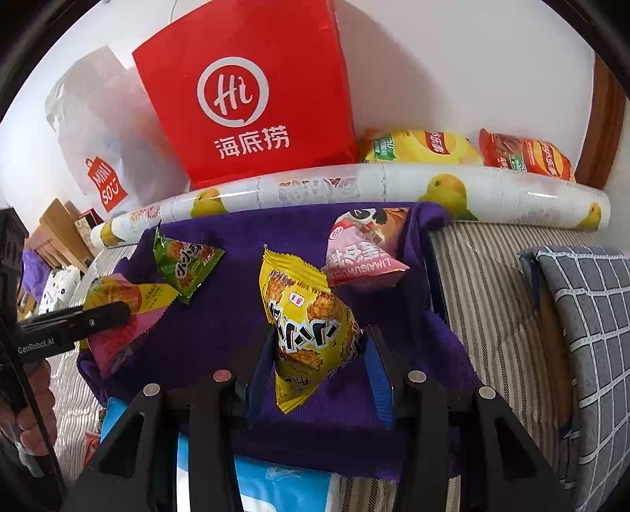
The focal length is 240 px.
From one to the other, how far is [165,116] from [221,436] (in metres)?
0.321

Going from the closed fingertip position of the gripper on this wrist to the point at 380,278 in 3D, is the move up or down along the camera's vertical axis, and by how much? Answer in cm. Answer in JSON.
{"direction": "up", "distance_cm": 3.0}

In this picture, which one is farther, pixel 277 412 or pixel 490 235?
pixel 490 235

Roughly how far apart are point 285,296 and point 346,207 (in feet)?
0.459

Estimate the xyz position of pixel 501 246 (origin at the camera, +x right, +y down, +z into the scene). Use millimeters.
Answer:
(189, -22, 201)

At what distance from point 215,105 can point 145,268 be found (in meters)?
0.207

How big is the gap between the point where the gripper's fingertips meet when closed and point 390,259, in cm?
5.9

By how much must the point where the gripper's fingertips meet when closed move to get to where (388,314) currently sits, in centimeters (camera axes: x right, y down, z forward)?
(4.9, -0.2, 4.3)

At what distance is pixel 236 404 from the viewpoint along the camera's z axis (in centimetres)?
6.4

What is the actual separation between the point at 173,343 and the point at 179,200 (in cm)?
16.8

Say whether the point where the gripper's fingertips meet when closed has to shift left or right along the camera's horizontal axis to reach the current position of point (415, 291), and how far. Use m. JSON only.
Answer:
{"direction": "right", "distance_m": 0.070}

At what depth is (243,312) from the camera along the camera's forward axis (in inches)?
7.80

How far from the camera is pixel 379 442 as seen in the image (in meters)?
0.116

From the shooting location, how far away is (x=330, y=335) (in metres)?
0.091

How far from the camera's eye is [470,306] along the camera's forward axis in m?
0.172

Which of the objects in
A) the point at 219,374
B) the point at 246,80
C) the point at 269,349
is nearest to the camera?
the point at 219,374

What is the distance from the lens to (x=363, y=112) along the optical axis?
0.957 feet

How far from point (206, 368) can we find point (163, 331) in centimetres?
7.2

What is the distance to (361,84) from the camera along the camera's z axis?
0.259 metres

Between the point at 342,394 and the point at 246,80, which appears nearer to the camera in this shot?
the point at 342,394

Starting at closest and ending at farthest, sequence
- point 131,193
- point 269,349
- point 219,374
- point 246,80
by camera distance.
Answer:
point 219,374, point 269,349, point 246,80, point 131,193

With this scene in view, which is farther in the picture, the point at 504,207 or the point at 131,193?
the point at 131,193

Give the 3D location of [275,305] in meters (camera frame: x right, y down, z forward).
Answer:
(-0.020, 0.016, 0.103)

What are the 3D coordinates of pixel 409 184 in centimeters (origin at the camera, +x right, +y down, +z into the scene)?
(8.0, -7.6, 19.9)

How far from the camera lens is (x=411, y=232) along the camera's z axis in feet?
0.588

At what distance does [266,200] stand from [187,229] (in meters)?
0.111

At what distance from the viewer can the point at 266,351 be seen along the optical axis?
0.092m
